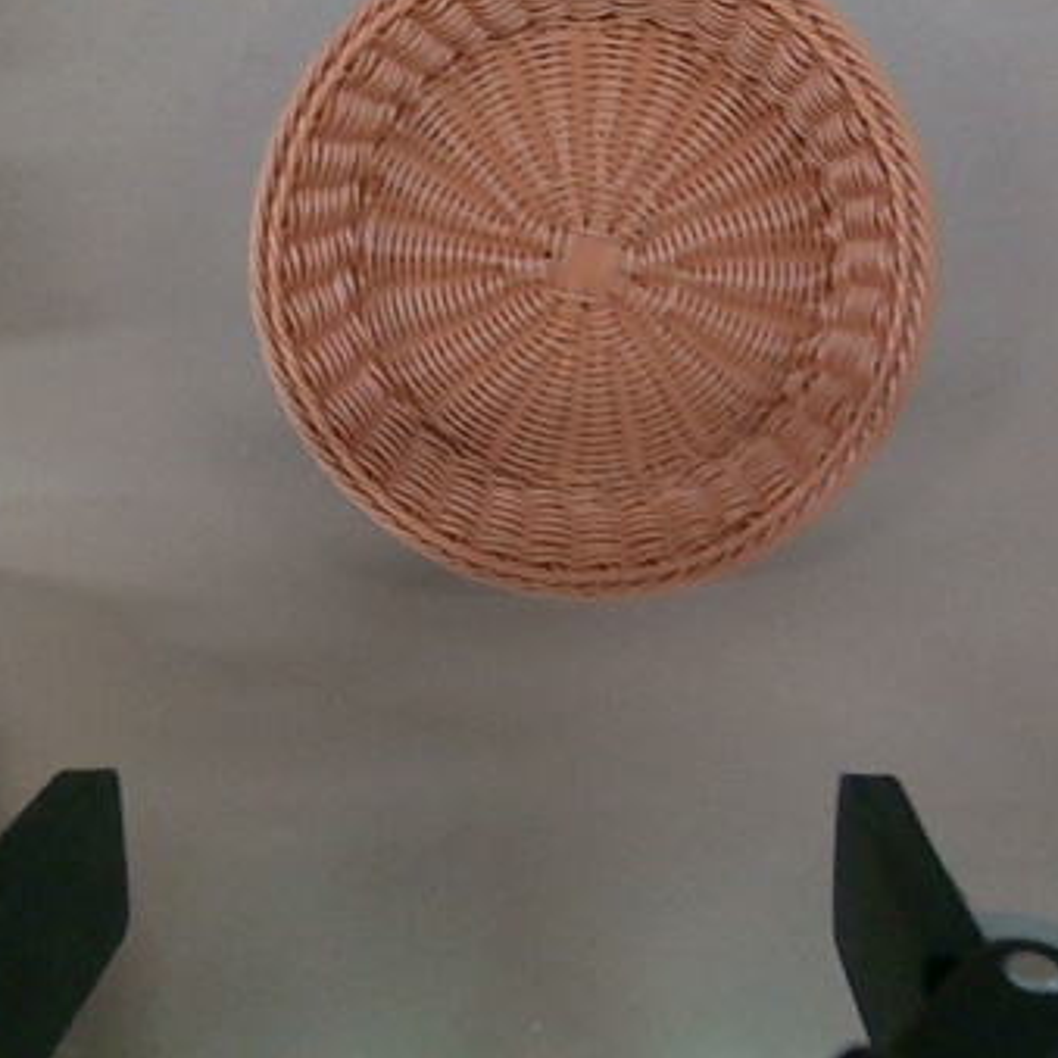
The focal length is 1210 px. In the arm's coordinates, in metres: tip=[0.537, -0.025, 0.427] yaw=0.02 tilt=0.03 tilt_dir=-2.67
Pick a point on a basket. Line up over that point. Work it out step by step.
Basket: at (594, 213)
Where the gripper would land: (574, 356)
Gap right in the picture ~ 0.010 m
Gap up in the picture ~ 0.067 m
Picture right, in the arm's axes = (cos(yaw), sin(yaw)) = (cos(0.02), sin(0.02)) = (1.000, 0.020)
Picture up, in the arm's axes = (-sin(yaw), cos(yaw)) = (-0.020, 1.000)
Move = gap right * picture right + gap up * picture up = 0.010 * (1.000, 0.020) + 0.067 * (-0.020, 1.000) = (0.009, 0.067) m
New position = tip + move = (0.537, -0.025) + (0.009, 0.067) = (0.546, 0.042) m
Length of the move = sqrt(0.009**2 + 0.067**2) = 0.068 m
Lined up to begin with (within 0.02 m)? 0.068 >= 0.02, so no
